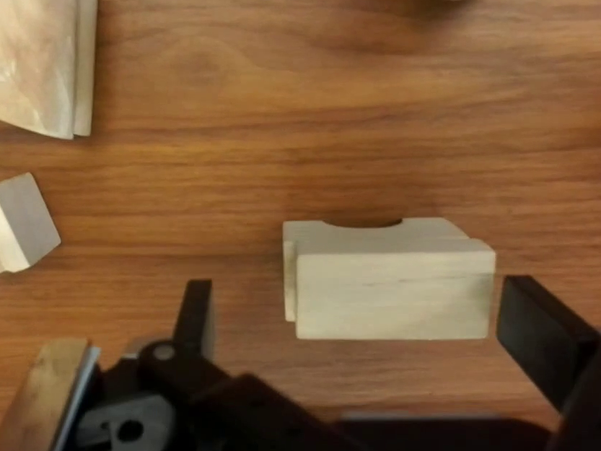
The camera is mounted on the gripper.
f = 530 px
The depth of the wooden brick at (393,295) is 16.6 cm.
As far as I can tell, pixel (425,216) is 21.1 cm from the camera.
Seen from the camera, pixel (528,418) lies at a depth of 23.5 cm.
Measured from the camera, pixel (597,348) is 12.1 cm away.
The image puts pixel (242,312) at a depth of 22.1 cm.
